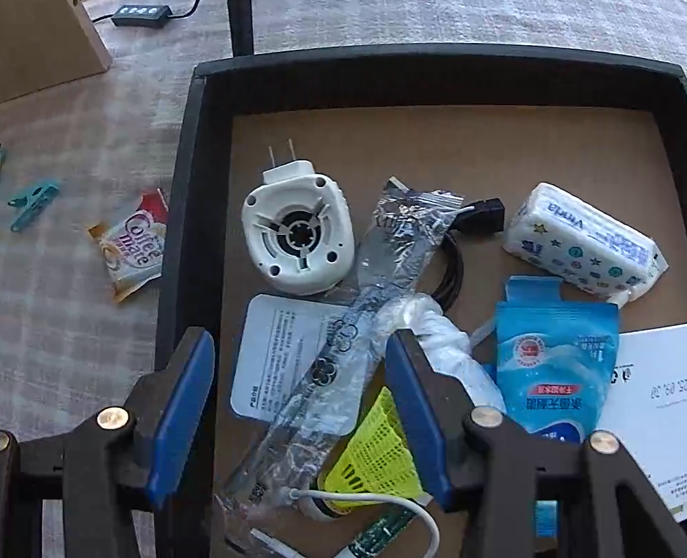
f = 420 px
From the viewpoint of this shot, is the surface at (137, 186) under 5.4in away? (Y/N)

N

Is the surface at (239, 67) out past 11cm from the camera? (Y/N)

Y

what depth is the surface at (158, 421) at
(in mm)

74mm

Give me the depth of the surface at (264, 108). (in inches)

10.2in

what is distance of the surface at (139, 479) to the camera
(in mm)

62mm

